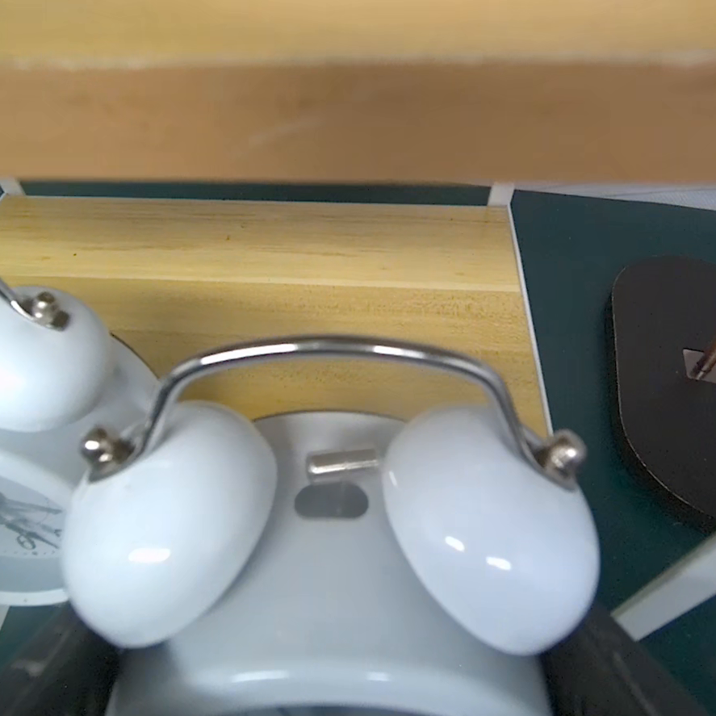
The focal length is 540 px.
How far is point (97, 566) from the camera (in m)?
0.07
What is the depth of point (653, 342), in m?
0.42
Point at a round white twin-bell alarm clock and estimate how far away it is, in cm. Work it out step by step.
Location: (335, 574)
Edges: (64, 573), (597, 573)
Span in the image = 597 - 64 = 533 px
Actual span ≈ 7.5 cm
Depth = focal length · actual span / span in the image = 540 · 7.5 / 533 = 7.6 cm
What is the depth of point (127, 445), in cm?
8.3
